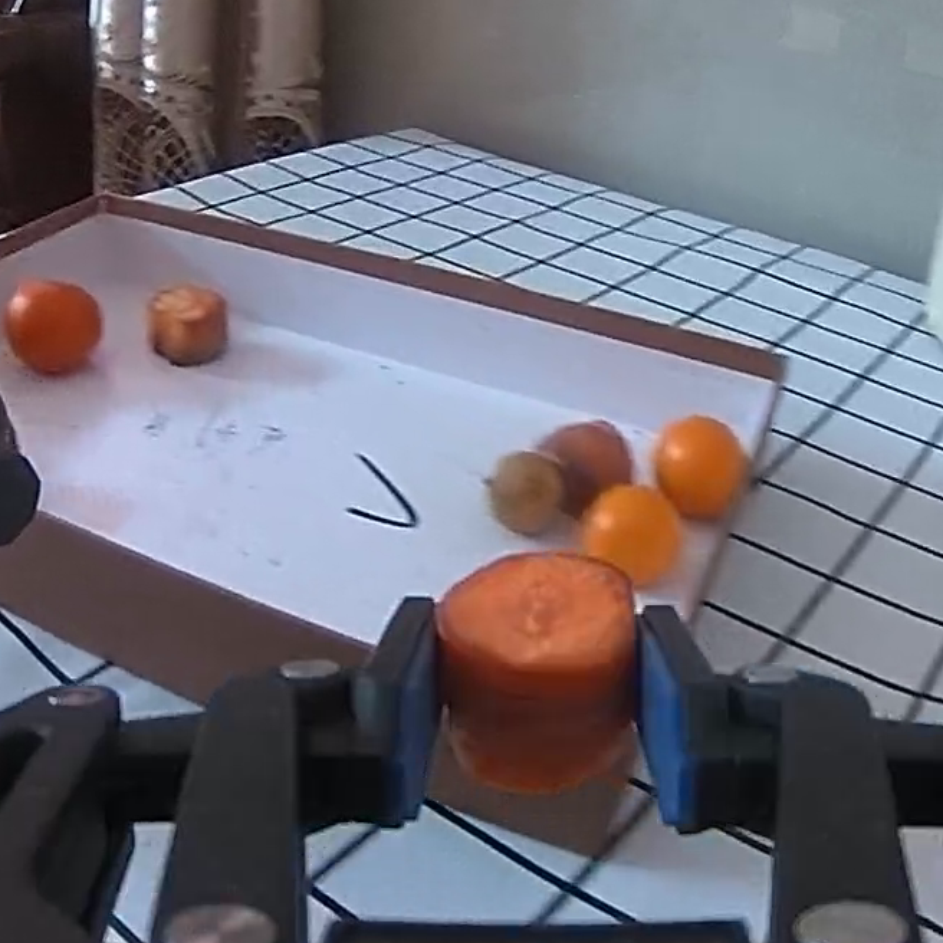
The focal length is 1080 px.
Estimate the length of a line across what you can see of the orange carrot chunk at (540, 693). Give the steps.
Actual size ~ 3.2 cm
Opposite edges: (532, 553), (546, 794)
Apparent size = sqrt((546 - 532)**2 + (794 - 553)**2) = 241 px
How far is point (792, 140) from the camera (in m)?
0.679
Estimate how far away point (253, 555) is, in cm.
33.9
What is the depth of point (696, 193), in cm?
73.4
